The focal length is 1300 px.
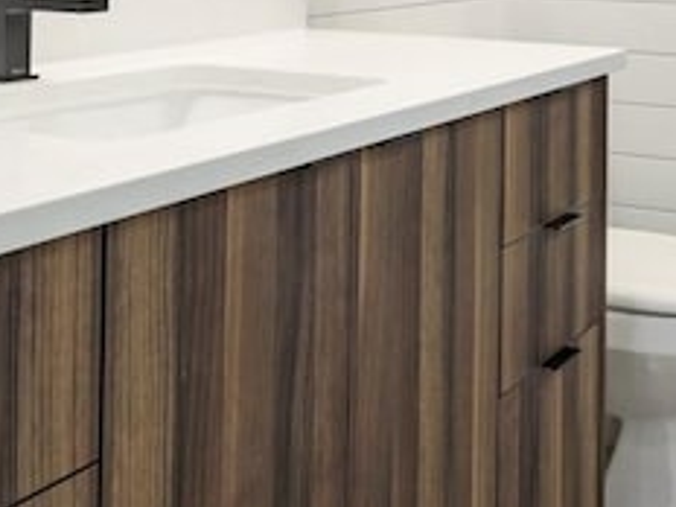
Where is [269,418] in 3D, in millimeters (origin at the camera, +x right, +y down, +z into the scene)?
(-57, 143, 1169)

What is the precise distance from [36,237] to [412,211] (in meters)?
0.53

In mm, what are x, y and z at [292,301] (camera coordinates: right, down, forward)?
(-38, 42, 1181)

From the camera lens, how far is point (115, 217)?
3.21 ft

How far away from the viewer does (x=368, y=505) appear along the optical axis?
134cm

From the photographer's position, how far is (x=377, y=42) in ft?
6.64

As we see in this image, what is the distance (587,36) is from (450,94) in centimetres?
154

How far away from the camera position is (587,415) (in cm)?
187

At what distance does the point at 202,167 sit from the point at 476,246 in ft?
1.71

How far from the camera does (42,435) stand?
95 cm

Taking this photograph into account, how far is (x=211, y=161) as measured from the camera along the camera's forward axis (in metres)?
1.06

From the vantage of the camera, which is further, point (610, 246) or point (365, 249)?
point (610, 246)

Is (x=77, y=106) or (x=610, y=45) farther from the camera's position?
(x=610, y=45)

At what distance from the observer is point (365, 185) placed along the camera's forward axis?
1278 mm

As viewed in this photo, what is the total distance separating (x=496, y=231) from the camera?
1.54 m

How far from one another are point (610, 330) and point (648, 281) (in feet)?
0.37

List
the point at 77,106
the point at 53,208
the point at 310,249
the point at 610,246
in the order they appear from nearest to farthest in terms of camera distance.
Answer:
the point at 53,208 → the point at 310,249 → the point at 77,106 → the point at 610,246

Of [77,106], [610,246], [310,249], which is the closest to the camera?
[310,249]

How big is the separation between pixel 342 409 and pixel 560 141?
1.98 ft

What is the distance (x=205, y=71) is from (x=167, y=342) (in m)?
0.76

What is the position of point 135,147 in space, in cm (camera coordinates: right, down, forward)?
(-16, -9, 110)

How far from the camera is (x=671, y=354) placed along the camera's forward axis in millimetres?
2100
